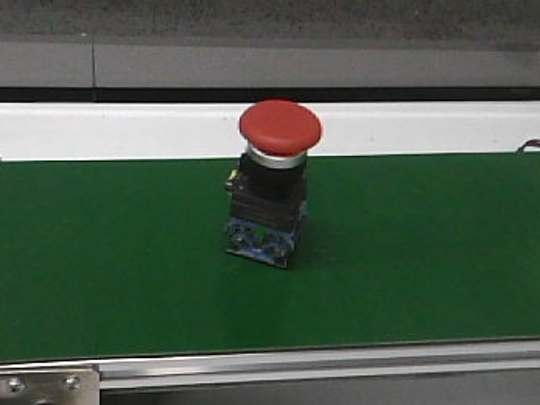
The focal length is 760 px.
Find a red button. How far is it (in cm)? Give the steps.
Location: (280, 128)
Edge pixels: (240, 128), (321, 128)
Apparent span = 321 - 240 = 81 px
Physical span ~ 3.7 cm
Distance from the camera = focal length * physical span / apparent span = 760 * 3.7 / 81 = 34.7 cm
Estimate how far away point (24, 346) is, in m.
0.343
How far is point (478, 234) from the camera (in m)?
0.424
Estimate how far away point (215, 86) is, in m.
0.629
